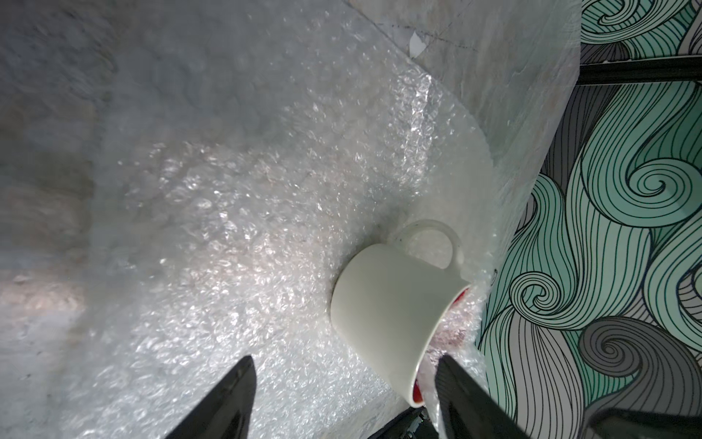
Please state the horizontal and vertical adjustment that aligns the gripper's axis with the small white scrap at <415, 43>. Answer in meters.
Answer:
0.051 meters right; 0.116 meters up
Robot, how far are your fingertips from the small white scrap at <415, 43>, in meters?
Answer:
Approx. 0.203 meters
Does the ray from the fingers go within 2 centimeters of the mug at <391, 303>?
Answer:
No
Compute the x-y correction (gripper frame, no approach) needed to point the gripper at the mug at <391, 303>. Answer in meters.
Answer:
0.030 meters right; 0.032 meters down
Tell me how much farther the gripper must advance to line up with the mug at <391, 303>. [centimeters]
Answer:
Approx. 6.1 centimeters
